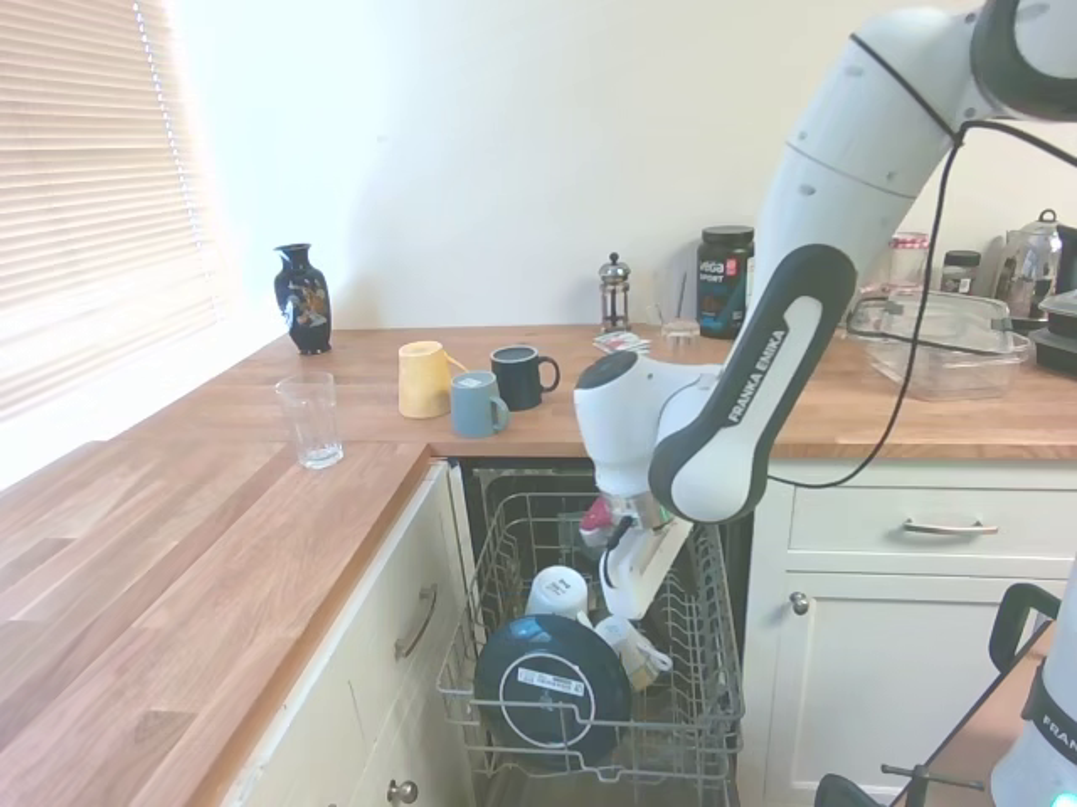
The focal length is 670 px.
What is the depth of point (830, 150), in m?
0.487
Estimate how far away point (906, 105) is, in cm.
45.9
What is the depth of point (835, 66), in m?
0.488
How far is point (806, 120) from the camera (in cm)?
50.3
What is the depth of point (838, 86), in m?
0.480
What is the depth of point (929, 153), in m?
0.481
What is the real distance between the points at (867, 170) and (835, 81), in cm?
6.9
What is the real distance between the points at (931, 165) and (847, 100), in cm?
8.3
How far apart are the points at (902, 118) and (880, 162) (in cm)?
3.0
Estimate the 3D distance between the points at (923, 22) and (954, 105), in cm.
6.0
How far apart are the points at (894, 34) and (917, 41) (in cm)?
1.6
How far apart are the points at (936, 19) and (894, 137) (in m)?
0.081
